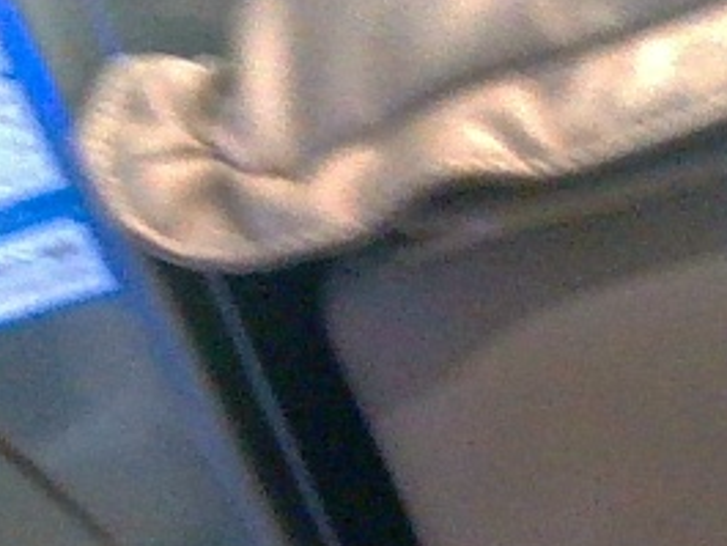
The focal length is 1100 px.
Of the two, the spot at pixel column 303, row 393 and the spot at pixel column 83, row 212, which one is farther back?
Answer: That would be the spot at pixel column 303, row 393.
Of the two, the spot at pixel column 484, row 91 and the spot at pixel column 124, row 423, which one is farther back?
Answer: That would be the spot at pixel column 124, row 423.
Depth of the spot at pixel column 281, row 100 from the viewer in mm? A rough figure will do.
Answer: I'd estimate 286 mm.
From this vantage point, how far off is the spot at pixel column 698, row 541 in mm? A rough figure will do.
Answer: The spot at pixel column 698, row 541 sits about 321 mm away.
In this picture, how far from the camera is the spot at pixel column 97, row 251 in mm? A rough figure will do.
Answer: Looks like 300 mm.
